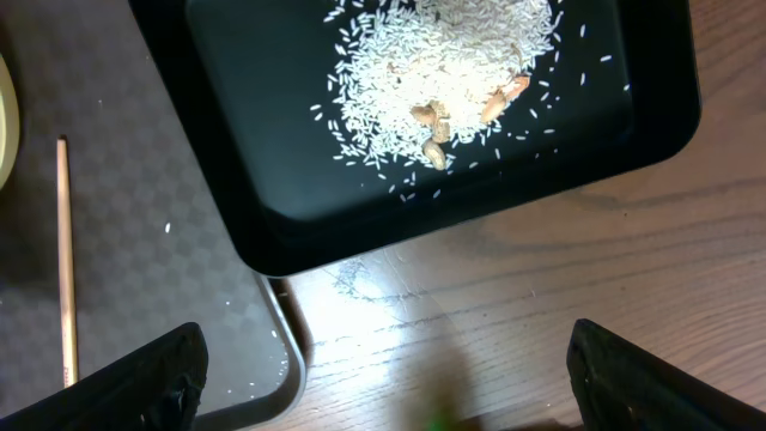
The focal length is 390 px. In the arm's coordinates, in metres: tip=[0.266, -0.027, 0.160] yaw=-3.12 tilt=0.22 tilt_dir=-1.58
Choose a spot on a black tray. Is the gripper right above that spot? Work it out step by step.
Black tray: pixel (312, 211)
Where the gripper would land: (378, 214)
Error right in the picture ≈ -0.044 m
Error up in the picture ≈ 0.002 m
Picture right, in the arm's axes = (cos(yaw), sin(yaw)) = (cos(-3.12), sin(-3.12)) = (-1.000, -0.022)
Picture up, in the arm's axes = (-sin(yaw), cos(yaw)) = (0.022, -1.000)
Move = error right × picture right + error up × picture up = -0.044 × (-1.000, -0.022) + 0.002 × (0.022, -1.000) = (0.044, -0.001) m
Target = tip + move = (0.266, -0.027) + (0.044, -0.001) = (0.310, -0.028) m
Distance to move = √(0.044² + (-0.001)²) = 0.044 m
Lined up (within 0.02 m)? 0.044 ≥ 0.02, so no
